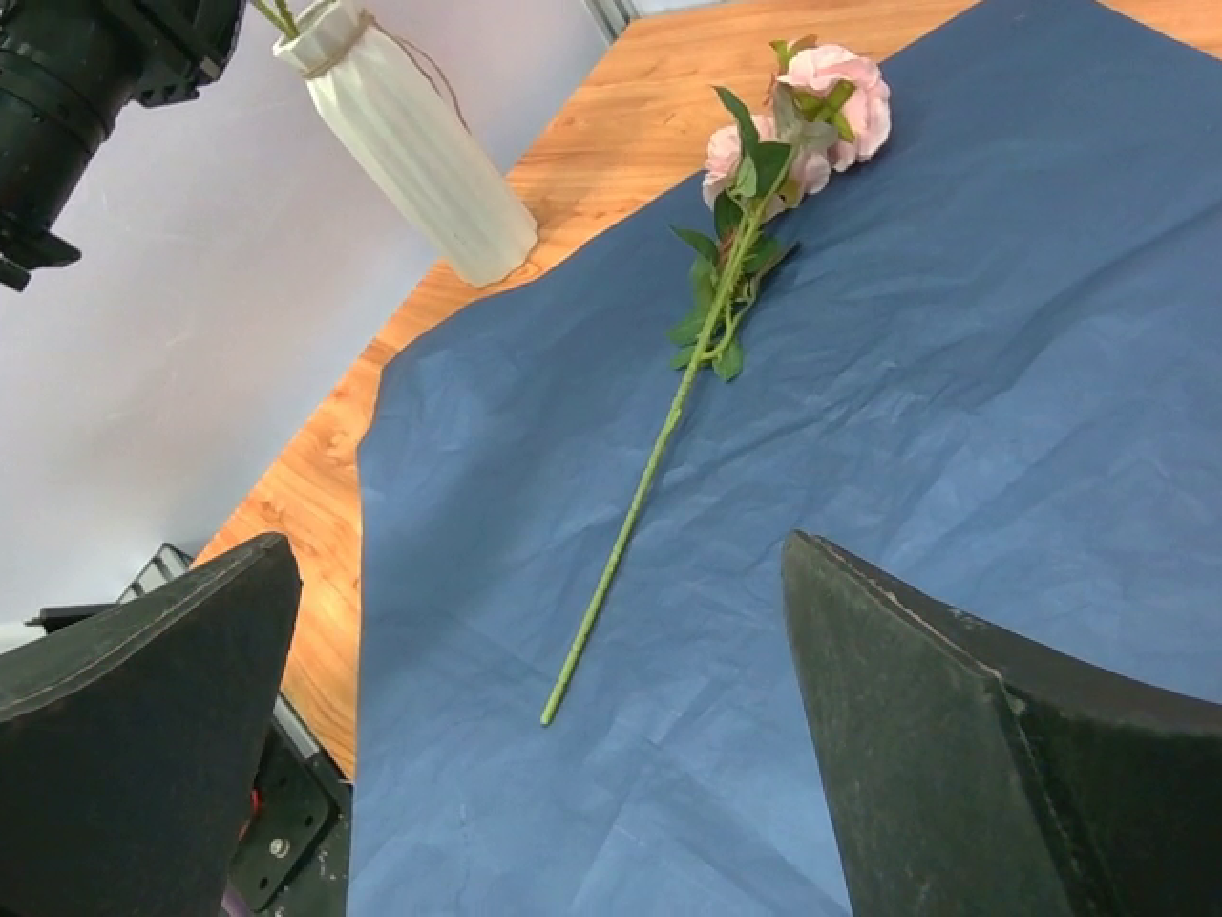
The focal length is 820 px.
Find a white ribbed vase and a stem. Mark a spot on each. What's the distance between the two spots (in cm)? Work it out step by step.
White ribbed vase: at (388, 113), depth ≈ 59.2 cm
Stem: at (747, 234), depth ≈ 51.0 cm
Difference in the image plane ≈ 26.3 cm
Depth difference = 59.2 − 51.0 = 8.2 cm
Distance = √(difference in the image plane² + depth difference²) = √(26.3² + 8.2²) = 27.5 cm
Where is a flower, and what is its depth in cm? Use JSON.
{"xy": [825, 65], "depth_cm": 50.1}
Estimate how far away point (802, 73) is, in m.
0.508
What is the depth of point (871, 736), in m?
0.107
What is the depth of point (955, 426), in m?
0.381
